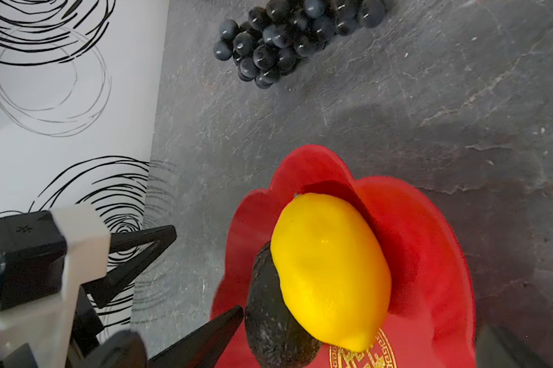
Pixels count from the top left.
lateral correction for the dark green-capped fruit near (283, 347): left
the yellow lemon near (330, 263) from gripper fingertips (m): 0.099
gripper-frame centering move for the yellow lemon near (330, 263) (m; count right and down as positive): [0.009, 0.054]
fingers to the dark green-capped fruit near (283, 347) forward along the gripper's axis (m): 0.088
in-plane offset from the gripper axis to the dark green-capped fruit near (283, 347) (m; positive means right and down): [-0.018, 0.124]
